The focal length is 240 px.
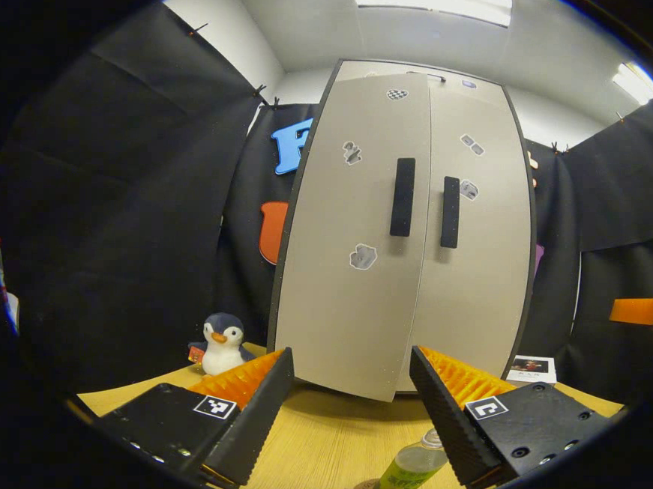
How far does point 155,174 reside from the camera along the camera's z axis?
0.64 m

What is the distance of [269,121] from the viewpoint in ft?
3.77

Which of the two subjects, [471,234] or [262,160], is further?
[262,160]

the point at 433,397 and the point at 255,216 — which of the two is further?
the point at 255,216

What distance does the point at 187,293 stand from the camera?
79.9 cm

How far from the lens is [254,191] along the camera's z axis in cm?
104.8

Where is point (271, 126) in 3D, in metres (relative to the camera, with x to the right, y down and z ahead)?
(-0.322, -0.730, 1.144)

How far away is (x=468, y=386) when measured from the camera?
8.2 centimetres

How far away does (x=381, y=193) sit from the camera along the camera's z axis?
39.7 centimetres

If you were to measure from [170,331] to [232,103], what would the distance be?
1143 millimetres

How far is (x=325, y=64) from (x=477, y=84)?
6.434 ft

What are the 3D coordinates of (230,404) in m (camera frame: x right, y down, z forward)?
(-0.042, 0.073, 0.072)

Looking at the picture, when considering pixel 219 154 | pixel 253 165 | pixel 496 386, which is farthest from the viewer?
pixel 253 165

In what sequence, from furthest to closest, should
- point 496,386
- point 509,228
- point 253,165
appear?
point 253,165 > point 509,228 > point 496,386

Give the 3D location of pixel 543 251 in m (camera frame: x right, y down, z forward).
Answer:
(0.973, 0.038, 0.756)

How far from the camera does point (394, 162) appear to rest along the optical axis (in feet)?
1.30

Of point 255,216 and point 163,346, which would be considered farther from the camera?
point 255,216

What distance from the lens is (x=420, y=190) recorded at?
36.7 cm

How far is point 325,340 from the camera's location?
39.0 centimetres

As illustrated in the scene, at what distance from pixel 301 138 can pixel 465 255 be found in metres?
1.02

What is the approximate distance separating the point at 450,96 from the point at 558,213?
2.970 feet

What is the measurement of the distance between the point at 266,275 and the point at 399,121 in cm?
84.0

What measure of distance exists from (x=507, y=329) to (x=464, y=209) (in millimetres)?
299
